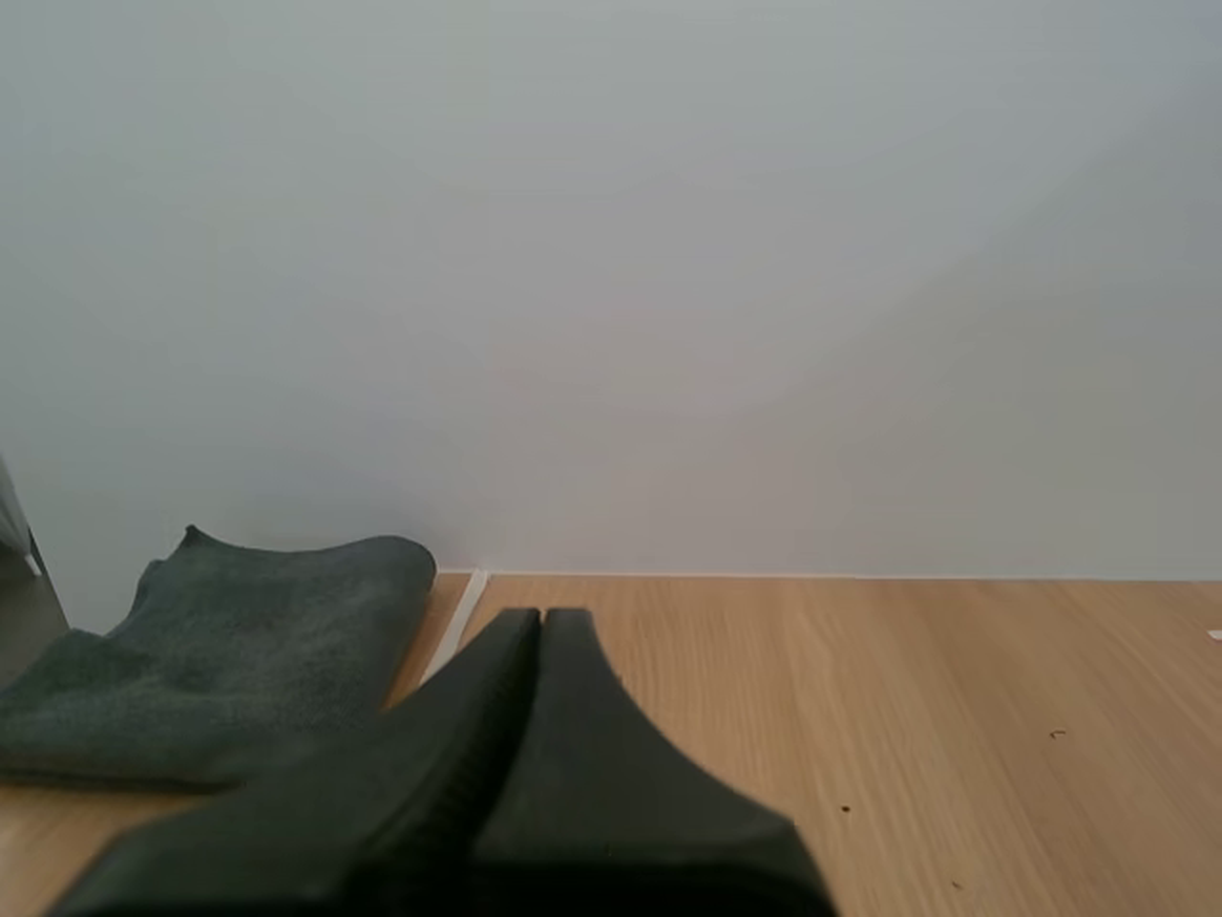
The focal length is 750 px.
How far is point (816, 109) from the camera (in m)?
0.398
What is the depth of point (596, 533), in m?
0.502
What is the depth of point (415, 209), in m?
0.433
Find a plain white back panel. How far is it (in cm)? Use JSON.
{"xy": [669, 287], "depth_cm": 43.9}
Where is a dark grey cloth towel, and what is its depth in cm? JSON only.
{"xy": [231, 648], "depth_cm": 40.0}
